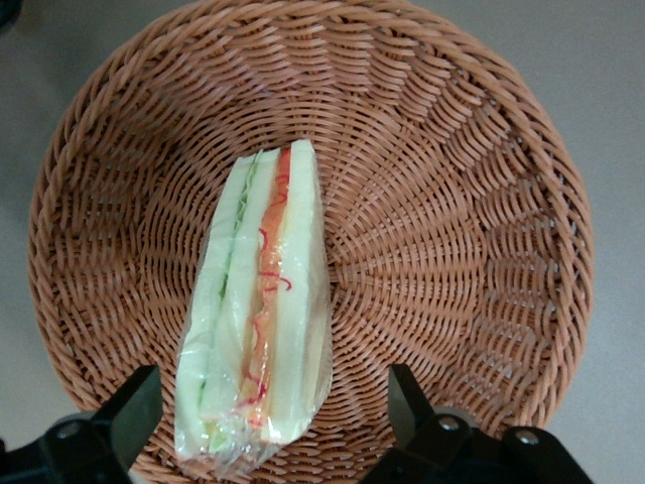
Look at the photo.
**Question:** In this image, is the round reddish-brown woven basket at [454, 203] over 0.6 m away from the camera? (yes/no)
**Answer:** no

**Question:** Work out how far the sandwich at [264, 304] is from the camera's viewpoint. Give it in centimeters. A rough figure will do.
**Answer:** 16 cm

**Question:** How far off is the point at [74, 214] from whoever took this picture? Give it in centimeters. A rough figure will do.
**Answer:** 21 cm

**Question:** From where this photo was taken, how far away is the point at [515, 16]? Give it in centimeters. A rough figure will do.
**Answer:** 22 cm

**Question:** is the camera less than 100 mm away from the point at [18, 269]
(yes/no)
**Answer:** no

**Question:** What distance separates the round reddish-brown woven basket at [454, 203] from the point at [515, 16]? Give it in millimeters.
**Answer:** 111 mm

